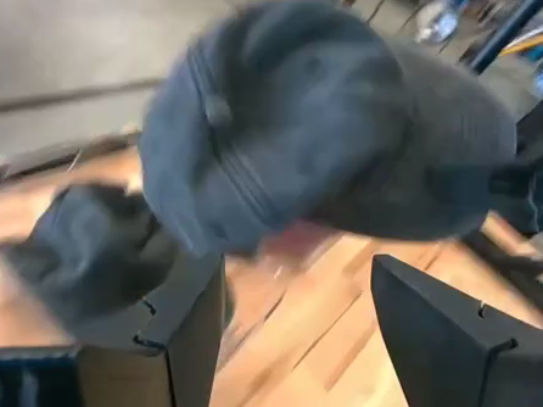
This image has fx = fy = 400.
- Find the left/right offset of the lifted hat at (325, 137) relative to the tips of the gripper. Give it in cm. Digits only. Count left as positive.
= -1.9
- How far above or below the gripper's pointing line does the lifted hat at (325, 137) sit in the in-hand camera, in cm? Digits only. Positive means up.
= 1.8
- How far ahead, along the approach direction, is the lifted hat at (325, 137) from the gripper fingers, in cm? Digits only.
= 10.2
